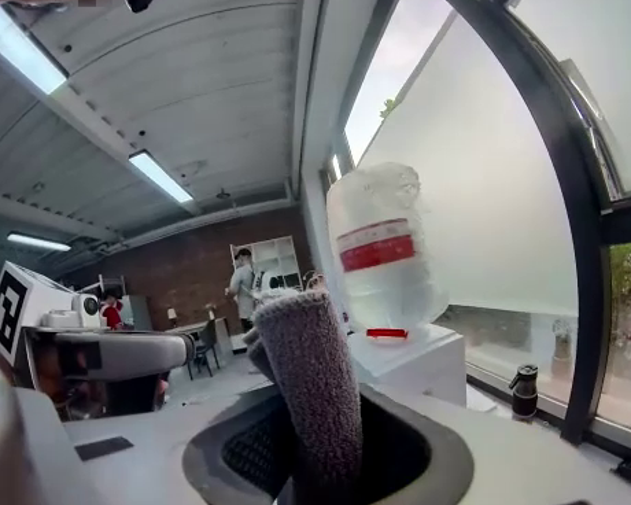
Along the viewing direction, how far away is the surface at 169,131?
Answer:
1856 millimetres
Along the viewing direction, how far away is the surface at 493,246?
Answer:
693 millimetres
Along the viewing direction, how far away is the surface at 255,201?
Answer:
3775 millimetres
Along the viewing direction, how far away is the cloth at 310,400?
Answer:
59 millimetres
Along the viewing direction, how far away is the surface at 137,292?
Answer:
3317 millimetres
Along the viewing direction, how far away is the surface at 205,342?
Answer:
2709 millimetres
